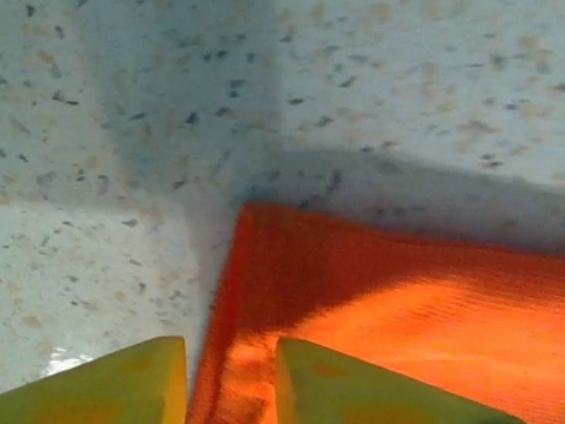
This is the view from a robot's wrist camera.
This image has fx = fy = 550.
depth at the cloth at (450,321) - 120 millimeters
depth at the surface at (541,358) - 129 millimeters
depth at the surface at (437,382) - 131 millimeters
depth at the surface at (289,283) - 117 millimeters
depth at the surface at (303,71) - 107 millimeters
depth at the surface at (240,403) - 128 millimeters
